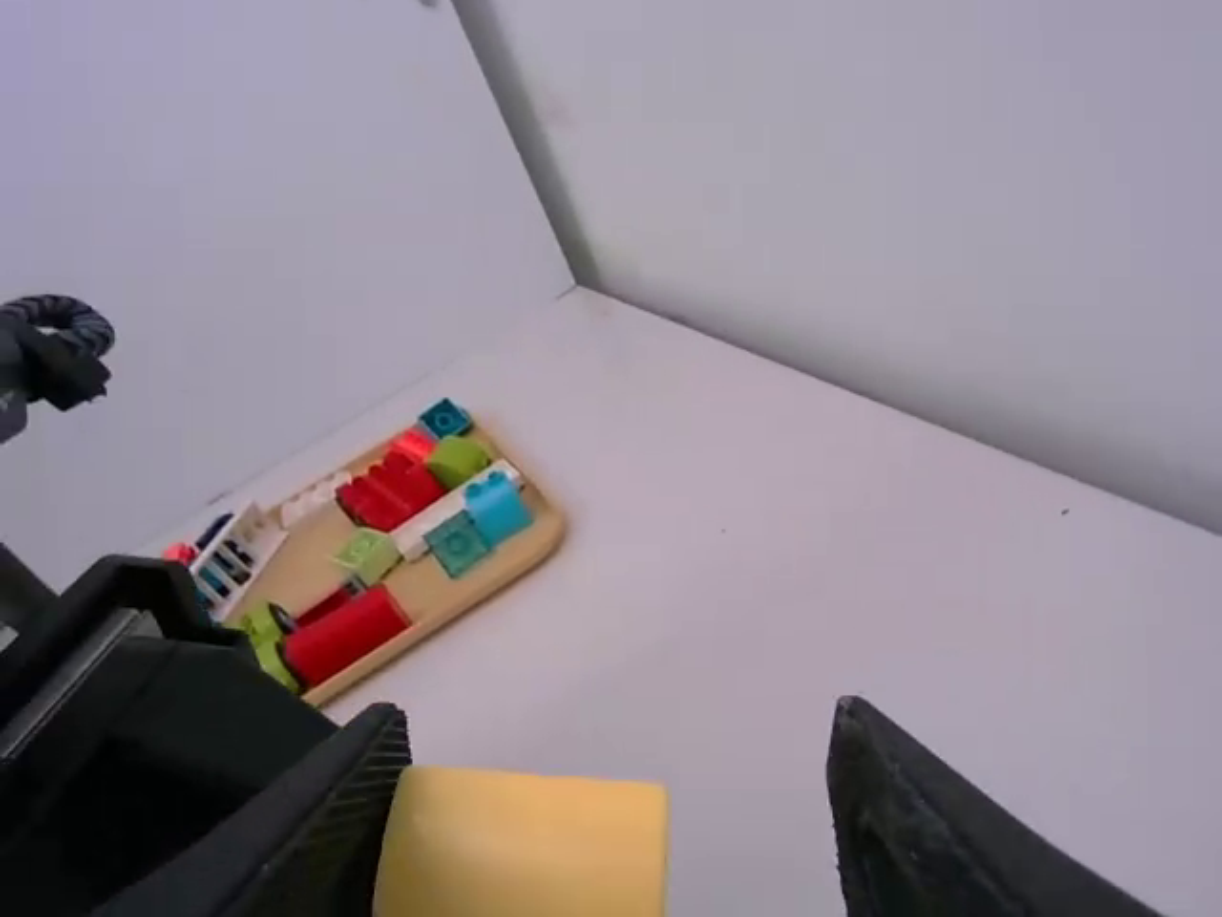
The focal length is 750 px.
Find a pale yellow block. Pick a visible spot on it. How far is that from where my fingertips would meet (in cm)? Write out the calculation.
Where the fingertips would meet: at (618, 742), depth: about 9.5 cm
Pale yellow block: at (482, 841), depth: about 8.0 cm
Forward = object depth - fingertip depth = 8.0 - 9.5 = -1.5 cm
Right of the fingertips: about -1.5 cm
Down from the fingertips: about 0.6 cm
Straight-line distance = sqrt(forward^2 + right^2 + down^2) = sqrt((-1.5)^2 + (-1.5)^2 + 0.6^2) = 2.2 cm
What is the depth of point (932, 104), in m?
0.345
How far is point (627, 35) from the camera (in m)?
0.535
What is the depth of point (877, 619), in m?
0.336
